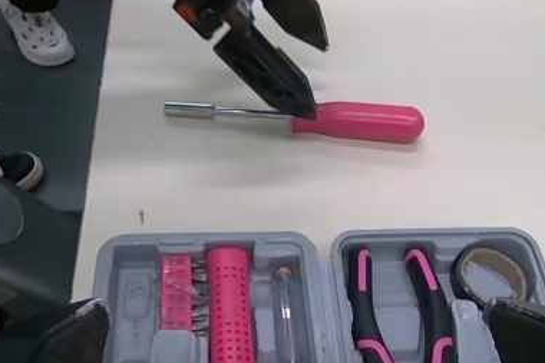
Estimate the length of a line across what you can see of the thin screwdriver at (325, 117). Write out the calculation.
Physical size ~ 17.5 cm
Edge pixels: (165, 103), (424, 126)
Size in pixels = sqrt((424 - 165)**2 + (126 - 103)**2) = 260 px
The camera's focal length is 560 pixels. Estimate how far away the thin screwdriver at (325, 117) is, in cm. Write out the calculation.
Distance = focal length * physical size / size in pixels = 560 * 17.5 / 260 = 37.7 cm
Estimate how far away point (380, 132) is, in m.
0.370
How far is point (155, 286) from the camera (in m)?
0.312
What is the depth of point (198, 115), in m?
0.387
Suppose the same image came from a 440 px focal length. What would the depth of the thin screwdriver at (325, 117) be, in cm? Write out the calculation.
Distance = focal length * physical size / size in pixels = 440 * 17.5 / 260 = 29.6 cm
